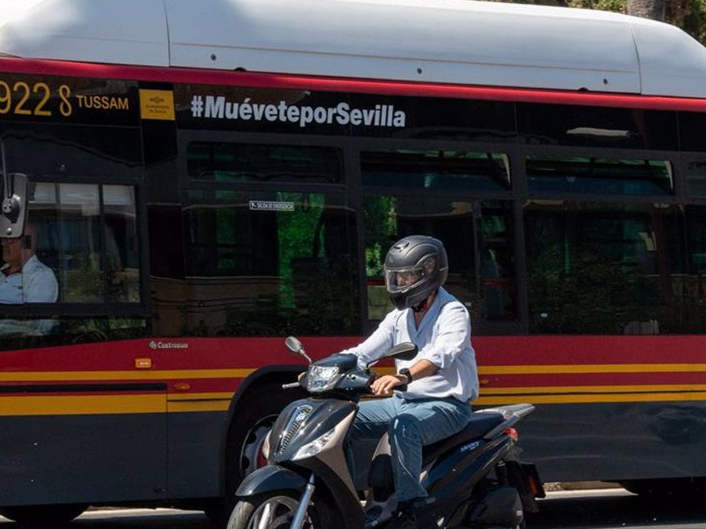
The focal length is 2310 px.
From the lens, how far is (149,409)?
45.7 feet

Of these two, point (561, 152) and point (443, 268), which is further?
point (561, 152)

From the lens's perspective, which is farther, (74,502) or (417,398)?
(74,502)

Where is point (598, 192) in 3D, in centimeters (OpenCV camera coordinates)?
(172, -50, 1612)

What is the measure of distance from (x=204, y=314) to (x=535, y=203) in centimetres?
274

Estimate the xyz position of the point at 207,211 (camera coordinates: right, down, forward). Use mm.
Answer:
(-896, -327, 14291)

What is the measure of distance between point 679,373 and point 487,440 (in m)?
5.20

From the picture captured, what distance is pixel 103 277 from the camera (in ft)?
45.4

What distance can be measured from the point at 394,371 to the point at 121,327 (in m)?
2.01

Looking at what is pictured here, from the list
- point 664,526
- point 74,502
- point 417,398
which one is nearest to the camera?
point 417,398

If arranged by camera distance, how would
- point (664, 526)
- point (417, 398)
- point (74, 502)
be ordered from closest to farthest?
point (417, 398)
point (74, 502)
point (664, 526)

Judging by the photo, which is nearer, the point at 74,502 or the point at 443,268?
the point at 443,268

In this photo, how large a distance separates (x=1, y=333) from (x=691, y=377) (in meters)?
5.37

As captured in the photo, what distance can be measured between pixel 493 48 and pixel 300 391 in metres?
2.85

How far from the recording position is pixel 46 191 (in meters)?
13.7

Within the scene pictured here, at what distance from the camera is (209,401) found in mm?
14150

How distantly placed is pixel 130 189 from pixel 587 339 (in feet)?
11.9

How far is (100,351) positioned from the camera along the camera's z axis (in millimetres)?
13760

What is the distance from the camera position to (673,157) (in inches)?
651

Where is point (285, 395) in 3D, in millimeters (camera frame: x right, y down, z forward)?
(-427, 828, 14621)

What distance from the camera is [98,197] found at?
13.9m

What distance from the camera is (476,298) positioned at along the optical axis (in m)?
15.4

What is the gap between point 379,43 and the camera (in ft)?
50.3
